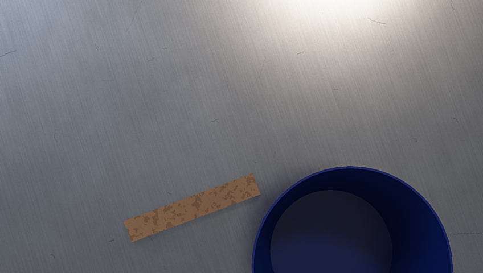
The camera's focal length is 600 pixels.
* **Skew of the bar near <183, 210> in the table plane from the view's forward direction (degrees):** 68°
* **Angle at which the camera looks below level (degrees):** 86°
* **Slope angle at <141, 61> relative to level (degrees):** 0°
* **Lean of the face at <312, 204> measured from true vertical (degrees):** 90°
